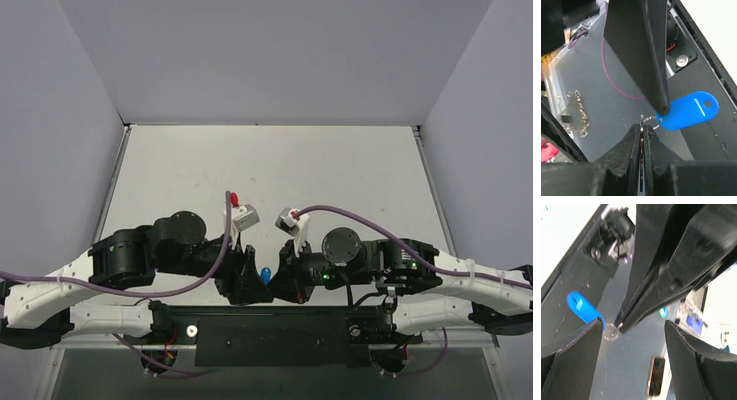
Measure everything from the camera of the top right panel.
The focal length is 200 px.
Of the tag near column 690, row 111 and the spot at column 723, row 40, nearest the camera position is the tag near column 690, row 111.
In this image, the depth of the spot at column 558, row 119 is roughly 71.5 centimeters.
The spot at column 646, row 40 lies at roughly 11.6 centimeters from the camera.
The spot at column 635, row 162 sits 9.0 centimeters from the camera.
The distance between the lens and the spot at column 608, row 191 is 4.1 centimeters.
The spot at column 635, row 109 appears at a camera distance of 56.5 centimeters.
